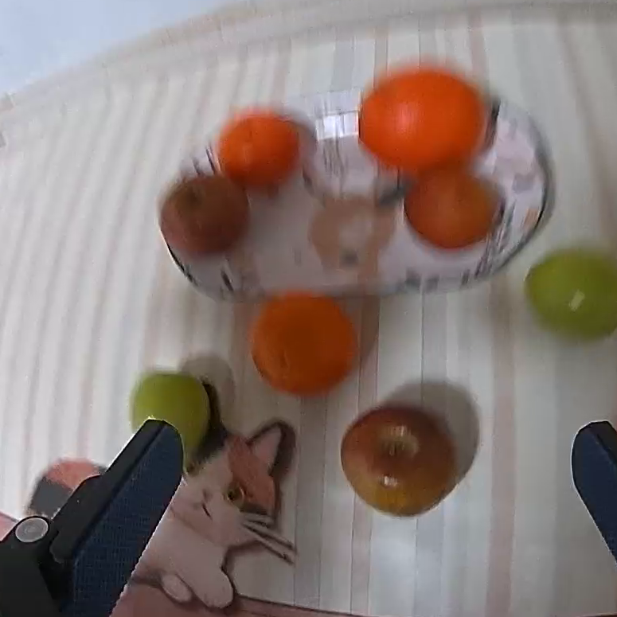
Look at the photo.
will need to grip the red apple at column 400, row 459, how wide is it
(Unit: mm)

61

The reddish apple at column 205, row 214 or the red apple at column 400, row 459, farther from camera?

reddish apple

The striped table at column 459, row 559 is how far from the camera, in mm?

263

